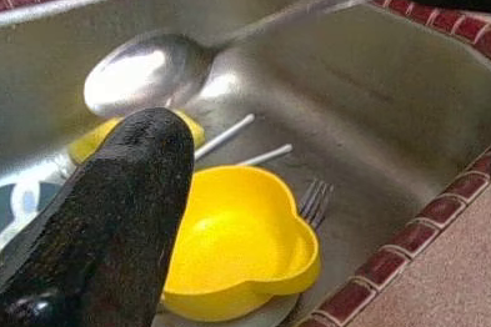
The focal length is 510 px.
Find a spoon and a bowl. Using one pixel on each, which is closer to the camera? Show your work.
Spoon: at (159, 69), depth ≈ 23.8 cm
Bowl: at (245, 247), depth ≈ 34.1 cm
Depths: 23.8 < 34.1
Closer: spoon
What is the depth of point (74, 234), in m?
0.064
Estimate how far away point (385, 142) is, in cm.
42.8
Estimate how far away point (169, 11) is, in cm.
43.1
